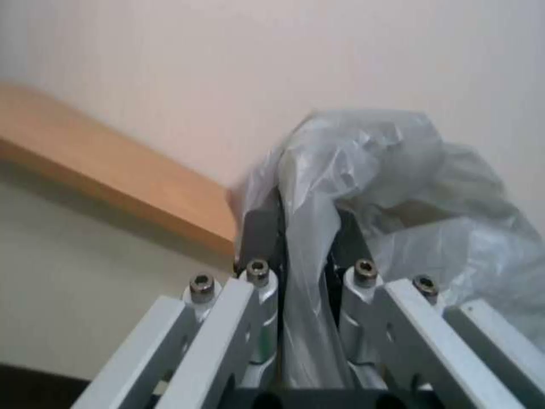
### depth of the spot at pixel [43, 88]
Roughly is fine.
approximately 0.50 m

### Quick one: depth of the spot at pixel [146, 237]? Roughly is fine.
approximately 0.27 m

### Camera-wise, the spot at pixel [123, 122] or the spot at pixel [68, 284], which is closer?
the spot at pixel [68, 284]

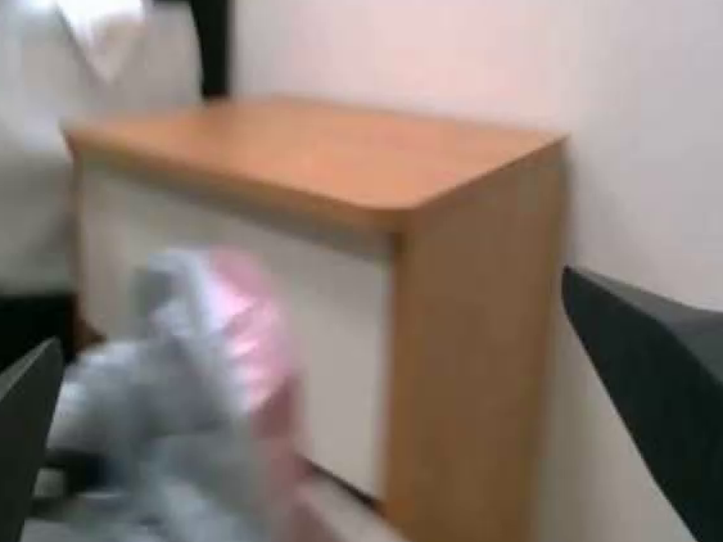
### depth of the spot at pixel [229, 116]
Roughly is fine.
approximately 0.69 m

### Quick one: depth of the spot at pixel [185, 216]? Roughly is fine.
approximately 0.51 m

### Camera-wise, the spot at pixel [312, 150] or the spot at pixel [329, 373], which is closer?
the spot at pixel [329, 373]

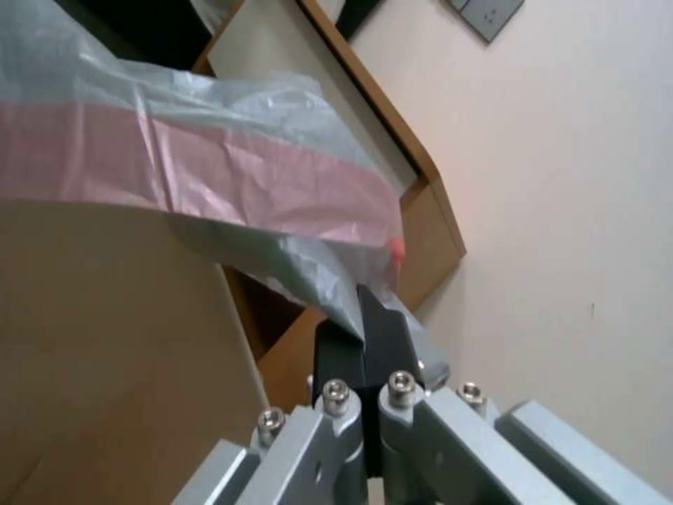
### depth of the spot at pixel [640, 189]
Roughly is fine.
approximately 0.54 m

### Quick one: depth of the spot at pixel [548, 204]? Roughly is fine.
approximately 0.59 m

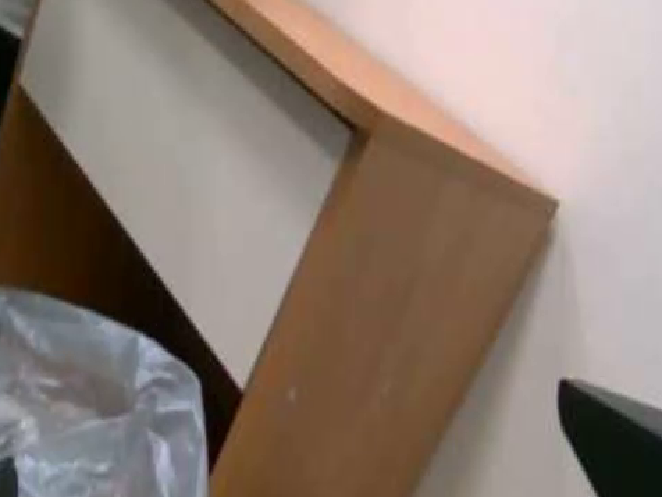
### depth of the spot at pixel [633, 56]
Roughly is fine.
approximately 0.64 m

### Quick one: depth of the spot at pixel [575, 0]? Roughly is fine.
approximately 0.67 m

